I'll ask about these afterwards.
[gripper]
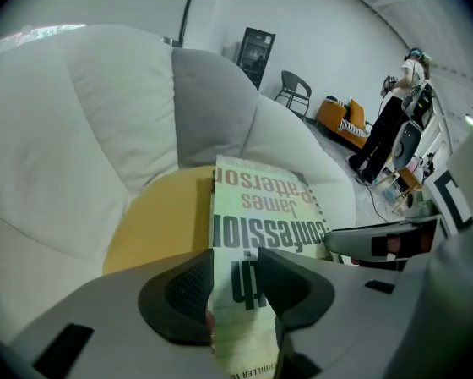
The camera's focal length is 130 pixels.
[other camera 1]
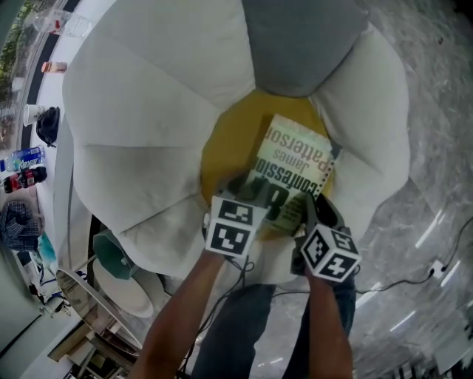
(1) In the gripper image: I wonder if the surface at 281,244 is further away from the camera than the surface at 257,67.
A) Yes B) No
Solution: B
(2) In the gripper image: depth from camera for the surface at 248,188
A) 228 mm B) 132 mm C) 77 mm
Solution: B
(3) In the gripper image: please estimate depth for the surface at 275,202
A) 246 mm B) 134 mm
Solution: B
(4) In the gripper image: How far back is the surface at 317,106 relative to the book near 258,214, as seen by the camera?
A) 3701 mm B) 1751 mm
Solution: B
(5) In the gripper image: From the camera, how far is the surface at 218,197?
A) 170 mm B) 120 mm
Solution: B
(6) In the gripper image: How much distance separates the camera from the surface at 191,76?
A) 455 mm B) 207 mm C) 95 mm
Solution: B
